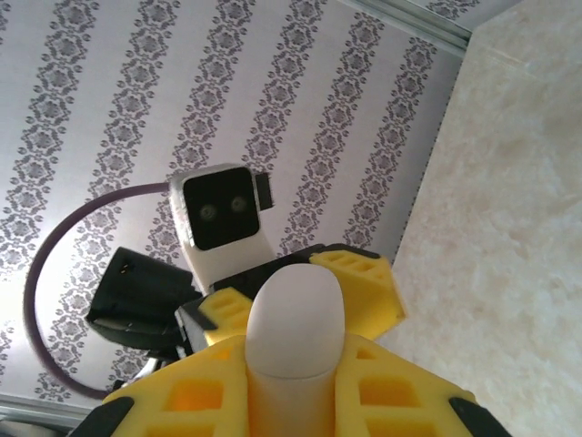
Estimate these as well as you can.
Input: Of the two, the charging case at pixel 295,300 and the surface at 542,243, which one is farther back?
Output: The surface at 542,243.
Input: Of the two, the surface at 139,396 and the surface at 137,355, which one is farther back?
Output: The surface at 137,355.
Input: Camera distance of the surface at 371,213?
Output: 81.9 cm.
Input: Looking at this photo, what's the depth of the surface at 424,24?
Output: 75.8 cm.
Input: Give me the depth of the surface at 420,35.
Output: 77.8 cm.
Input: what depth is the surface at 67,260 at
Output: 71.7 cm.
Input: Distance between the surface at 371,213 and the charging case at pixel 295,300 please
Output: 76.1 cm.
